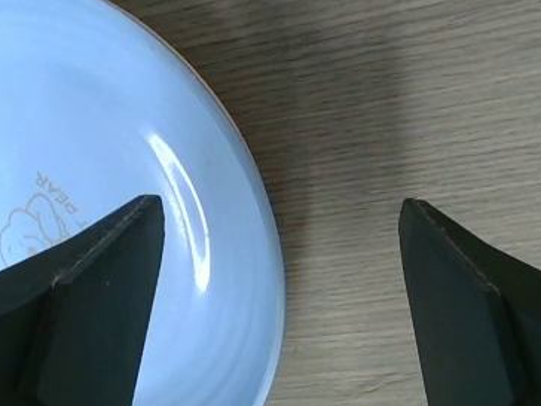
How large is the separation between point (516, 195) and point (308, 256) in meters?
0.075

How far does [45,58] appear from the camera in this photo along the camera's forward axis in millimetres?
192

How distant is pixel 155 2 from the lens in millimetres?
196

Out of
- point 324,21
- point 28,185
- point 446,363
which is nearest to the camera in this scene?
point 446,363

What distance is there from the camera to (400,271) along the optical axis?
20.8 cm

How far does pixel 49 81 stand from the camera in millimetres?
195

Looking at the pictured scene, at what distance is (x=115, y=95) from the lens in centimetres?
19.2

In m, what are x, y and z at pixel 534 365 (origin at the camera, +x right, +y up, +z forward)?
(0.032, -0.019, 0.071)

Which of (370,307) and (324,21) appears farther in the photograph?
(370,307)

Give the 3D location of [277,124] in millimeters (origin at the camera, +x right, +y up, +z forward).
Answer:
(2, 27, 200)

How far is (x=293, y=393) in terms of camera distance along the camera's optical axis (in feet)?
0.763

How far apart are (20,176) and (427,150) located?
144 millimetres

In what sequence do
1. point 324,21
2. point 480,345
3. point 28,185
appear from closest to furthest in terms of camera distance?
1. point 480,345
2. point 324,21
3. point 28,185

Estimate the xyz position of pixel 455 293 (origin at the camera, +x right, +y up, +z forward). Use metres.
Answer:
(0.033, -0.016, 0.103)

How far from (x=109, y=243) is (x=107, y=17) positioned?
80 millimetres

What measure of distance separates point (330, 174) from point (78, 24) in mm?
96

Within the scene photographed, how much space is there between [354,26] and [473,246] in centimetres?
10.1

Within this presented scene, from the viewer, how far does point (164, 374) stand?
224mm

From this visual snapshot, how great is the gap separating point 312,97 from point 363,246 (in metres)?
0.056

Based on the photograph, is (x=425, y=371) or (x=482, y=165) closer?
(x=425, y=371)

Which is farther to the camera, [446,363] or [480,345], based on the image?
[446,363]

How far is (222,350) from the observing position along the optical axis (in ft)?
0.680

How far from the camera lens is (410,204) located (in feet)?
0.468
